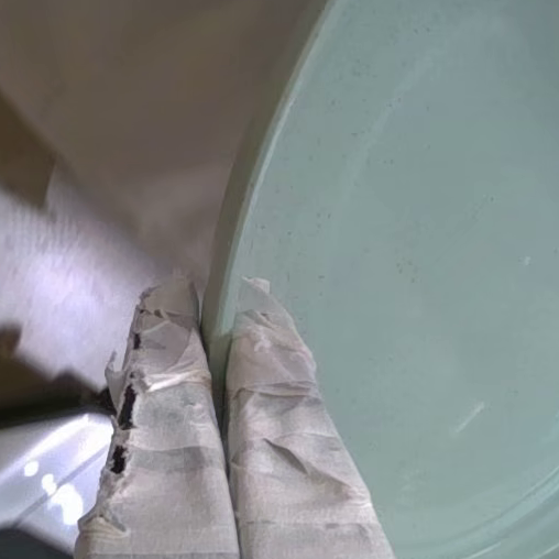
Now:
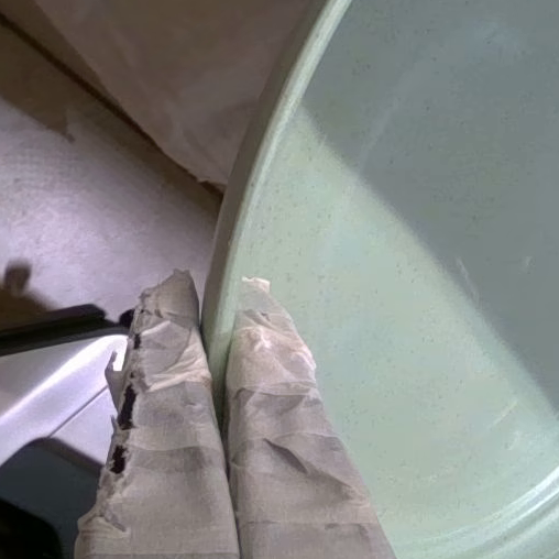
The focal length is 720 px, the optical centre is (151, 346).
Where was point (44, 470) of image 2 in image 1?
[12, 557]
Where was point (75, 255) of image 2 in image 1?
[67, 316]
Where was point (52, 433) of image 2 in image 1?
[19, 518]
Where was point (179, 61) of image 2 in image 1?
[146, 146]
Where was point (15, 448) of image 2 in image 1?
out of view
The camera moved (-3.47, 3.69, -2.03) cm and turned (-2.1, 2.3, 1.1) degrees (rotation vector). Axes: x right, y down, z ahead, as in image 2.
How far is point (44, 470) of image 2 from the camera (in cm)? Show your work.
Match in image 1: (12, 557)
Lens distortion: small
Without the rotation = (12, 557) rotated by (2.1, -2.3, -1.1) degrees = (-13, 533)
Shift in y = 533 - 470 = 63 px
Pixels from centre = 533 - 346 = 187 px
Depth = (focal length · move down - pixels from centre · move ahead) / shift = (720 · 3.69 - 187 · (-2.03)) / 63 = (2656.8 - (-379.61)) / 63 = 3036.41 / 63 = 48.2 cm
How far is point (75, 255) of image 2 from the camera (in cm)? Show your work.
Match in image 1: (67, 316)
Lens distortion: small
Without the rotation = (67, 316) rotated by (2.1, -2.3, -1.1) degrees = (37, 291)
Shift in x = 37 - 75 = -38 px
Pixels from centre = 37 - 151 = -114 px
Depth = (focal length · move right - pixels from centre · move ahead) / shift = (720 · (-3.47) - (-114) · (-2.03)) / (-38) = (-2498.4 - 231.42) / (-38) = -2729.82 / (-38) = 71.8 cm
